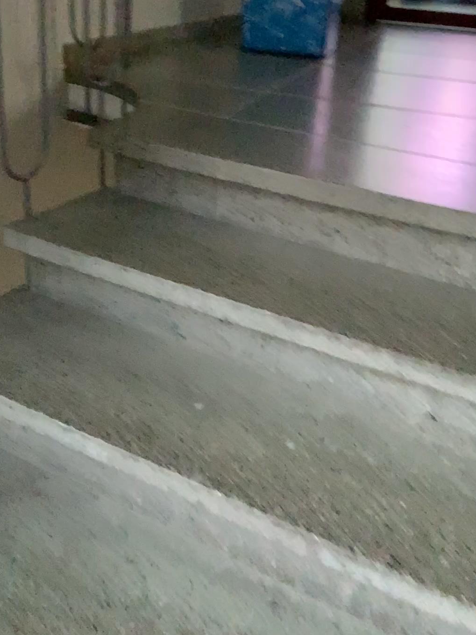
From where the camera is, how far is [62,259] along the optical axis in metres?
1.54

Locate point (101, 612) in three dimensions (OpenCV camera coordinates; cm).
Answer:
(-21, 45, 117)

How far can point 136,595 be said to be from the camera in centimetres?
120

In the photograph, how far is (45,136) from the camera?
2.50 metres

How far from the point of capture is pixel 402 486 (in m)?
1.22

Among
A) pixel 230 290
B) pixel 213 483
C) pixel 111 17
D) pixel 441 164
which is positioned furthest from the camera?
pixel 111 17

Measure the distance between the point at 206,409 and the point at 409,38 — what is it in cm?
339

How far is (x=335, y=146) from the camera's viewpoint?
180 centimetres

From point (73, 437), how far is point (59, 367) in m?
0.20

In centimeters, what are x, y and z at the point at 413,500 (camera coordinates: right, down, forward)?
(27, 28, 120)

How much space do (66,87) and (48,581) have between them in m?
1.78

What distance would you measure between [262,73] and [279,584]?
1.92m

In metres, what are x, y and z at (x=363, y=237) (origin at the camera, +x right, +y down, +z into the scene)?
(0.27, -0.17, 1.60)

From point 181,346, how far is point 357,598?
598 millimetres

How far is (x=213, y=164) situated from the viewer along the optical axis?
1.70 metres

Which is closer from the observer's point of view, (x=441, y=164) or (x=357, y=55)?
(x=441, y=164)

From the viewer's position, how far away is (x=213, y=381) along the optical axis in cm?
144

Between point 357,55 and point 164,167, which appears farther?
point 357,55

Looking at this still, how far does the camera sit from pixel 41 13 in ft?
7.59

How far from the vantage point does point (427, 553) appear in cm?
111

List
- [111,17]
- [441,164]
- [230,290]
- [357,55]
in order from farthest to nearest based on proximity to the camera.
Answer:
[357,55] > [111,17] > [441,164] > [230,290]

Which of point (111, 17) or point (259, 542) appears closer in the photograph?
point (259, 542)

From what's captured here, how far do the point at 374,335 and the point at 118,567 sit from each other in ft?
1.90
